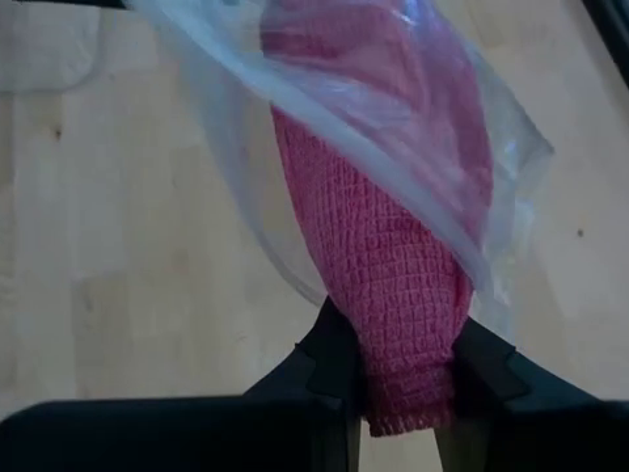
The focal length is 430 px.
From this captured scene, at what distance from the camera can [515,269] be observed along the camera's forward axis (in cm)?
30.0

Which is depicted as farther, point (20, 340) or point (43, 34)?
point (43, 34)

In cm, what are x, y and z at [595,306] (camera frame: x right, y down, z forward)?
(20.2, 5.0, 28.7)

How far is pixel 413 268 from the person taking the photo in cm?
8.1

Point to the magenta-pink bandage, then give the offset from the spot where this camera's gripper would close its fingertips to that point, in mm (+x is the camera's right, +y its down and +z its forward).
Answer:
(374, 197), offset (-8, -27, -23)

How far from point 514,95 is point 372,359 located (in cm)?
34.1

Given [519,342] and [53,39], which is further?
[53,39]

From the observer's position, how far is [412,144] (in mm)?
87

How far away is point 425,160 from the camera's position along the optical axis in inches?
3.42

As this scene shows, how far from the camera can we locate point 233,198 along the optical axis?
34.0cm

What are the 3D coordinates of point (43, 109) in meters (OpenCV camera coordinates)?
(-0.234, -0.110, 0.387)

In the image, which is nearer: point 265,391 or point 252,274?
point 265,391

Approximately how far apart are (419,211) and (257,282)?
24.7cm

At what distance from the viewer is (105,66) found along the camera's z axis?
395 mm

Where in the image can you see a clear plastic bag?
(229, 118)

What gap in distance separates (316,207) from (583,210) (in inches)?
11.86

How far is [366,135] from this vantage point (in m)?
0.087

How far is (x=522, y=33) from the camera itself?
363 mm
